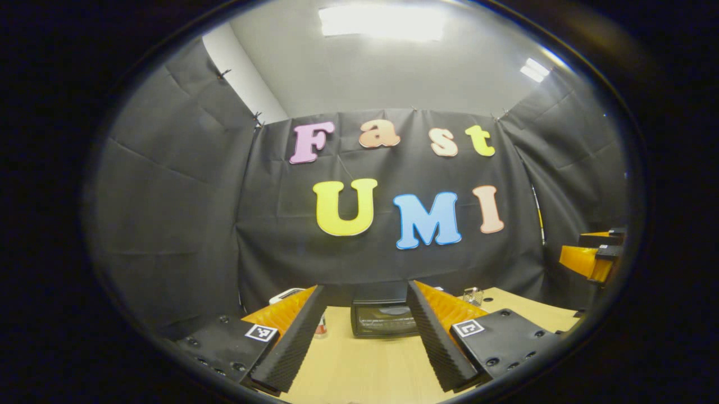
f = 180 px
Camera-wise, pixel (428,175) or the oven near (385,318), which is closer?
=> the oven near (385,318)
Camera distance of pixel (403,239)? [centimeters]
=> 88.9 cm
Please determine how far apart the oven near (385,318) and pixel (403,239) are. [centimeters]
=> 47.3 cm
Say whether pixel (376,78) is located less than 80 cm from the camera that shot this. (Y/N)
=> N
